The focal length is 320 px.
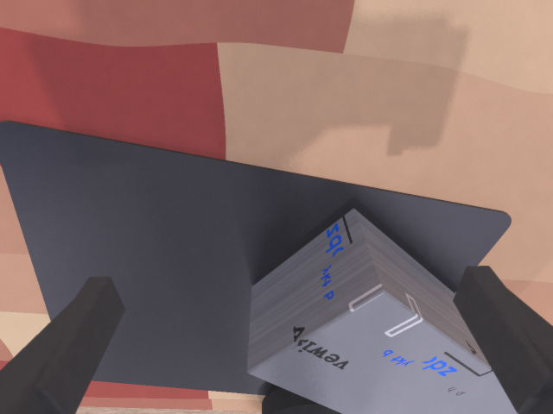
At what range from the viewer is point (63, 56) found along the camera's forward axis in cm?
12.3

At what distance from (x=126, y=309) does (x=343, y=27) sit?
0.20 metres

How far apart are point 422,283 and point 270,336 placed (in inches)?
3.29

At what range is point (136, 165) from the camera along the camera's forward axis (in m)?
0.15

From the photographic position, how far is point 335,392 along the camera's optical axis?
168 mm

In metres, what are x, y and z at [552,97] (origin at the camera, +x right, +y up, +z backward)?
(0.117, 0.047, -0.135)

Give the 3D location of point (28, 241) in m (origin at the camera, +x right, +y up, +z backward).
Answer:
(-0.137, -0.019, -0.176)

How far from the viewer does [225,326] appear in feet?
0.74

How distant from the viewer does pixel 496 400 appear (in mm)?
176

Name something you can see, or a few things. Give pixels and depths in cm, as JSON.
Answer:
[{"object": "box", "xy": [367, 330], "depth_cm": 13.6}]

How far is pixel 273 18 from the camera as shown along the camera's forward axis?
11.7 centimetres

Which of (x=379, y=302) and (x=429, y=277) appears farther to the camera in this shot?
(x=429, y=277)

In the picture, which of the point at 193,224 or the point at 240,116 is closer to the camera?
the point at 240,116

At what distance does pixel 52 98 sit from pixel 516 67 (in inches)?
7.46

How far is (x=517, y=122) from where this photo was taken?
14.2cm

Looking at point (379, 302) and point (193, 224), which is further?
point (193, 224)

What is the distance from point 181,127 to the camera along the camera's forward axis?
0.14 m

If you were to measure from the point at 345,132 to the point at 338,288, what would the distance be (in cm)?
6.9
